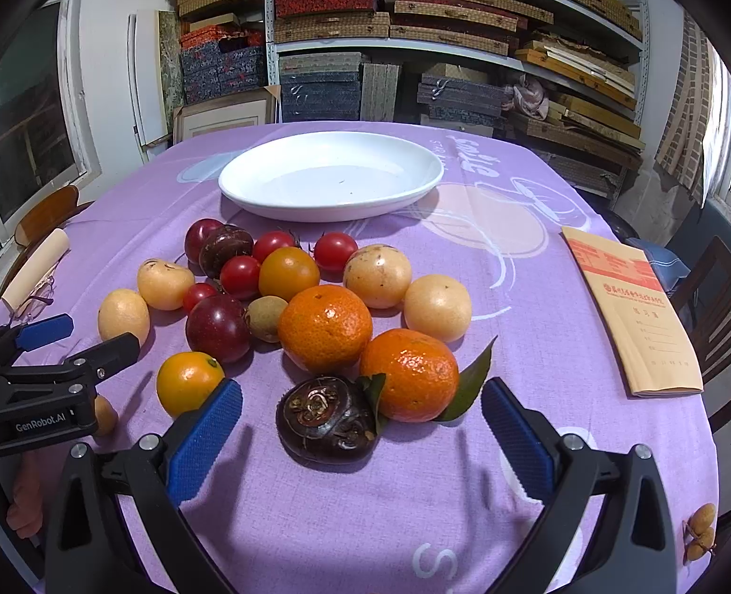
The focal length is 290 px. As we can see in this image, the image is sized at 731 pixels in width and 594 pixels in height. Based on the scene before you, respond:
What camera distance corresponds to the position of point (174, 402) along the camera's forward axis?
4.25 inches

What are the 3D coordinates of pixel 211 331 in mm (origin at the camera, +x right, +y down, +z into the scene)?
(-81, 18, 138)

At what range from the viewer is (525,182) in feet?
1.302

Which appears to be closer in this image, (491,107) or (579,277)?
(579,277)

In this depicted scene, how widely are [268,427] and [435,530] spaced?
98mm

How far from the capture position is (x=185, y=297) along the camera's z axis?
0.169m

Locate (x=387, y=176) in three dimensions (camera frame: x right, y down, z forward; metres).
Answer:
(0.028, -0.151, 0.341)

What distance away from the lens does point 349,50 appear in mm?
996

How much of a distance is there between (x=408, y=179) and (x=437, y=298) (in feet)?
0.724

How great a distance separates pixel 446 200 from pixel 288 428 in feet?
0.957

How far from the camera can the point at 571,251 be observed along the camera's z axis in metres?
0.259

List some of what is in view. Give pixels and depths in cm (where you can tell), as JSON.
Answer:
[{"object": "dark brown fruit", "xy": [330, 419], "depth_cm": 11.7}, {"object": "tan booklet", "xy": [634, 315]}, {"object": "empty white oval plate", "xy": [330, 176], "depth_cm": 33.8}]

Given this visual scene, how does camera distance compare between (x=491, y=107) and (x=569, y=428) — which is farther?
(x=491, y=107)

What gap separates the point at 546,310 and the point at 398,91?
1463 mm

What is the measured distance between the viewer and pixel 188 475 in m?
0.060

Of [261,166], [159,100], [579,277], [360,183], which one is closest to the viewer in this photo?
[579,277]

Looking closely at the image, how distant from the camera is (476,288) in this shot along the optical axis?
21.1cm

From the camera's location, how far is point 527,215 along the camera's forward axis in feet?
1.015
